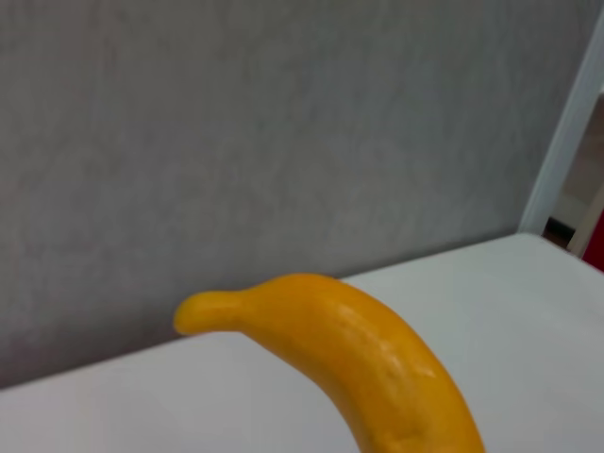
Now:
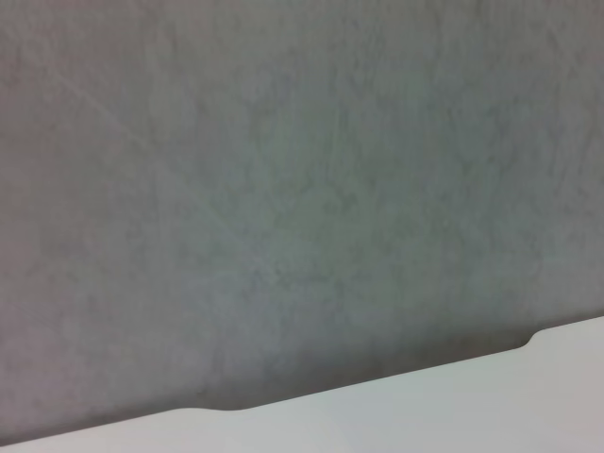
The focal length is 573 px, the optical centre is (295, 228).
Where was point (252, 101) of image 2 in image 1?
out of view
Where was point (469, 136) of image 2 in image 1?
[262, 95]
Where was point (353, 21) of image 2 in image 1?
out of view
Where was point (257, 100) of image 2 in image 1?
out of view
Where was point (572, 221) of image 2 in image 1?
[365, 181]
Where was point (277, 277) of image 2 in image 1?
[23, 248]
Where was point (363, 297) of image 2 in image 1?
[135, 263]
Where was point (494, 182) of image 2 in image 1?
[288, 144]
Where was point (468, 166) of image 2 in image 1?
[260, 127]
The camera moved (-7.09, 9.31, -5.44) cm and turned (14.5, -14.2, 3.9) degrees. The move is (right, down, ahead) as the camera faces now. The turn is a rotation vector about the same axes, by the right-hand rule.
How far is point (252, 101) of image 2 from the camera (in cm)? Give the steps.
Match in image 1: out of view, so can't triangulate
Depth ≈ 45.2 cm
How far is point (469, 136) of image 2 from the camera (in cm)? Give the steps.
Match in image 1: (262, 95)
Lens distortion: small
With the camera's turn undone = (262, 95) rotated by (-14.5, 14.2, -3.9) degrees = (401, 240)
Disparity in y = 240 - 136 = 104 px
Pixels from centre = 240 - 228 = 12 px
Depth = (focal length × move down - pixels from centre × move ahead) / disparity = (573 × 9.31 - 12 × (-5.44)) / 104 = (5334.63 - (-65.28)) / 104 = 5399.91 / 104 = 51.9 cm
